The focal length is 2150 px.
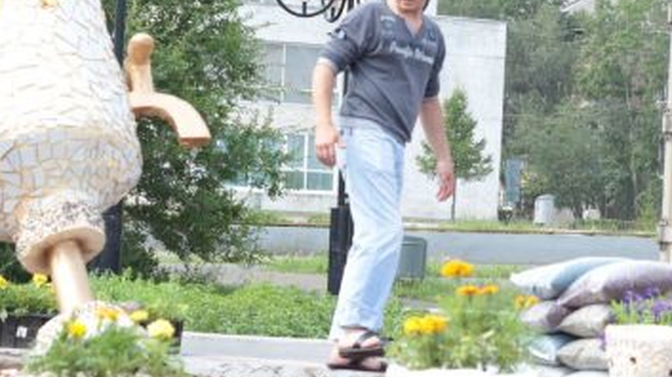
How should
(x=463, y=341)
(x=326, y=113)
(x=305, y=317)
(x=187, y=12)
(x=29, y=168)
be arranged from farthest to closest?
(x=187, y=12)
(x=305, y=317)
(x=326, y=113)
(x=29, y=168)
(x=463, y=341)

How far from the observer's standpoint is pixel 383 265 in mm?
9741

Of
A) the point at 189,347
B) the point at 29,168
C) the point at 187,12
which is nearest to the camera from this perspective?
the point at 29,168

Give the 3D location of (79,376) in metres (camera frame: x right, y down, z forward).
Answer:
(-0.63, 0.46, 5.34)

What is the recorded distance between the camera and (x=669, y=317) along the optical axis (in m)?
9.09

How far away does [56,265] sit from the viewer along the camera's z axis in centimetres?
754

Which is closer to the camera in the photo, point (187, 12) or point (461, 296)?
point (461, 296)

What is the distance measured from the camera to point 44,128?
24.2ft

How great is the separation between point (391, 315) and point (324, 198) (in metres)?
49.4

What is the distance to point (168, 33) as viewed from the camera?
2144cm

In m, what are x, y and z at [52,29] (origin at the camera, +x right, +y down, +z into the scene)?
(-1.00, -0.56, 7.65)

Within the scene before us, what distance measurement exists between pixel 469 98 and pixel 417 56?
60.4 metres

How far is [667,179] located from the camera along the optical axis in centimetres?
1335

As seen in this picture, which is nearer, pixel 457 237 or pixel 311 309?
pixel 311 309

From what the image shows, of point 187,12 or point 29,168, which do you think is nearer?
point 29,168

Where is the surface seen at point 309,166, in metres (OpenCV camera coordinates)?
(-0.81, -0.67, 65.86)

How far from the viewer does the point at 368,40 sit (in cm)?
989

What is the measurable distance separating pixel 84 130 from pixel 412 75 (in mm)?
2862

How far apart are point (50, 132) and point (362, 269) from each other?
260 cm

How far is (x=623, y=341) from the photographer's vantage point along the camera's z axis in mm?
8351

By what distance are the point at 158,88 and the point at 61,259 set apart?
13274 millimetres

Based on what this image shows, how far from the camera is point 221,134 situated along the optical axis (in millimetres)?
21699

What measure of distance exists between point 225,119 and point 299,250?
2007 centimetres
